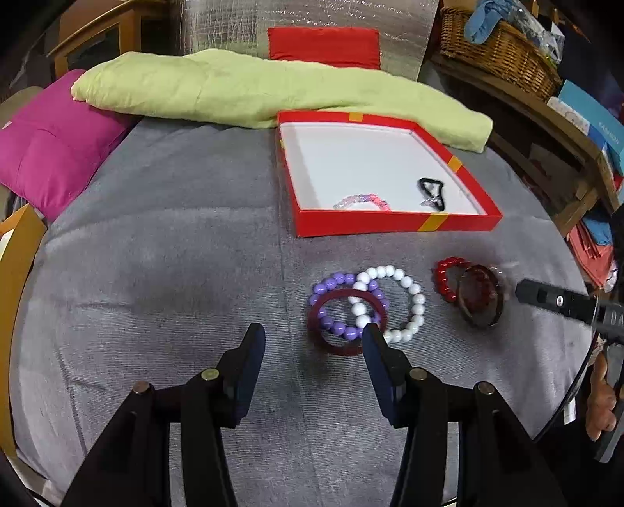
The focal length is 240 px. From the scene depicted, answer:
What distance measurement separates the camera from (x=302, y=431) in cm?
12.5

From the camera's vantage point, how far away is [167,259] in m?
0.184

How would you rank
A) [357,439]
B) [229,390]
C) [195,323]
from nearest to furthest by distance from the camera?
[229,390] < [357,439] < [195,323]

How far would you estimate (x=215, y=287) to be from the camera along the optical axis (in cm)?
17.6

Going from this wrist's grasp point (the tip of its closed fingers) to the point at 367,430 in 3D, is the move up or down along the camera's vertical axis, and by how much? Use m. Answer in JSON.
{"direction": "down", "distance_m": 0.072}

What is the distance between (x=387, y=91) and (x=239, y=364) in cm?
53.6

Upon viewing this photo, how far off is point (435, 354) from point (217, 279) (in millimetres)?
181

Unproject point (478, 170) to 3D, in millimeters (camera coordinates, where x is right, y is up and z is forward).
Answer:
(347, 202, 379)

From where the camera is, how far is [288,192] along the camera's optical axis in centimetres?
23.5

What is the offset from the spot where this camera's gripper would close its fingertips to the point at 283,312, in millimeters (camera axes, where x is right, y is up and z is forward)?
(-20, 2, 40)

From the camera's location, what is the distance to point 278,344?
0.155 m

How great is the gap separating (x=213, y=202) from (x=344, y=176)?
0.500 ft

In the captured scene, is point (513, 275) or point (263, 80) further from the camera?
point (263, 80)

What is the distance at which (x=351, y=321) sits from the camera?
0.170 meters

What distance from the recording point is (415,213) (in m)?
0.204

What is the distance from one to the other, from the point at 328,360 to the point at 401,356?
74mm

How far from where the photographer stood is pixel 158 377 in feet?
0.421

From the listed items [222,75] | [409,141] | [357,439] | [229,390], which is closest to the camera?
[229,390]

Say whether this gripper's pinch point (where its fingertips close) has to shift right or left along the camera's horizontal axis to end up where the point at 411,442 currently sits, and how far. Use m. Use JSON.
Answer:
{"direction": "right", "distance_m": 0.028}

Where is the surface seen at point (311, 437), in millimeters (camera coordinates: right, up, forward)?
(0, -107, 123)

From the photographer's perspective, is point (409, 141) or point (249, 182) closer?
point (249, 182)

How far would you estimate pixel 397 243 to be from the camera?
0.219m

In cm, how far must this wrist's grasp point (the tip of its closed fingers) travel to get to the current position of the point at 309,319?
3.5

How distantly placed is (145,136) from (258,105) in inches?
8.60

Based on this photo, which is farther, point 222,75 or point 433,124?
point 433,124

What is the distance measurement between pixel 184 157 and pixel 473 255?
0.394 meters

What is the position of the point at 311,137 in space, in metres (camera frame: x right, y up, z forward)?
(0.000, 0.198, 0.327)
